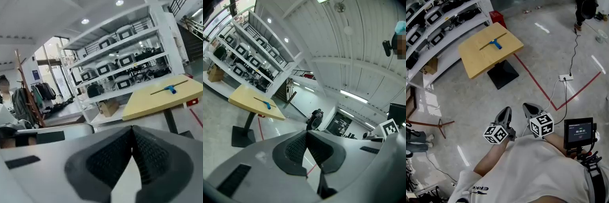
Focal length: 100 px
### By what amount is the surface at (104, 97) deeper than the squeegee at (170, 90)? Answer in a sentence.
I'd say 1.42 metres.

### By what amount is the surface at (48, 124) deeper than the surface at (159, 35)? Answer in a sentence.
I'd say 2.45 metres.

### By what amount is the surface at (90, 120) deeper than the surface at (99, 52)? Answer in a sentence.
I'd say 1.28 metres.

